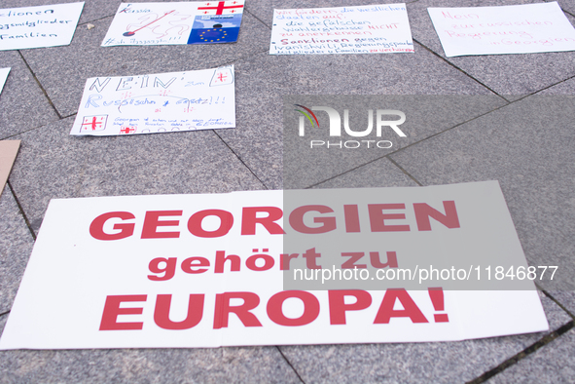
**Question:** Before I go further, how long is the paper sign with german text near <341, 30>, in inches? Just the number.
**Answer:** 16.2

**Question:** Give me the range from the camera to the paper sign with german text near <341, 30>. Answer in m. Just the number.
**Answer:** 1.824

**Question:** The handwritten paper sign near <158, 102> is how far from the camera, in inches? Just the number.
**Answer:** 63.8

